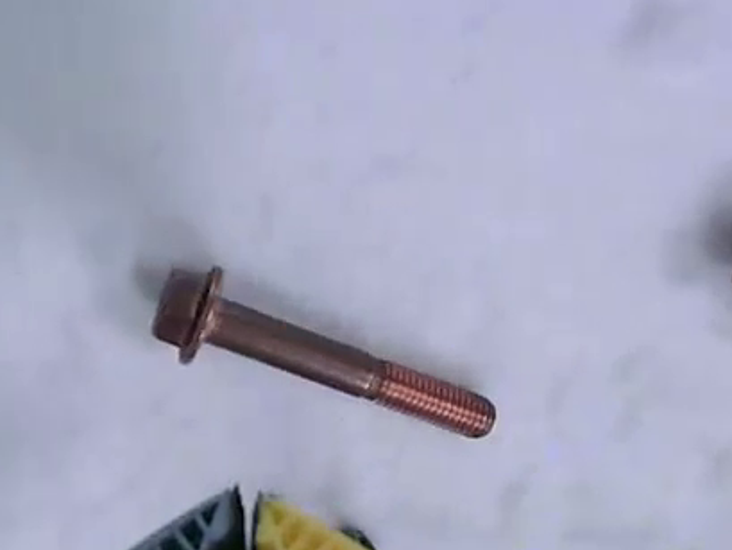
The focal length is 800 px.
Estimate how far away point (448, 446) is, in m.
0.18
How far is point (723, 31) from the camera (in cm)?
16.2
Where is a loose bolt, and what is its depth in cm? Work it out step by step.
Position in the image: (323, 359)
Endpoints: (159, 304), (443, 378)
Size in the image = sqrt((443 - 159)**2 + (378 - 304)**2) = 293 px
Actual size ~ 6.5 cm
Distance from the camera = focal length * actual size / size in the image = 800 * 6.5 / 293 = 17.7 cm
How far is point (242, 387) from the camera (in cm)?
17.7
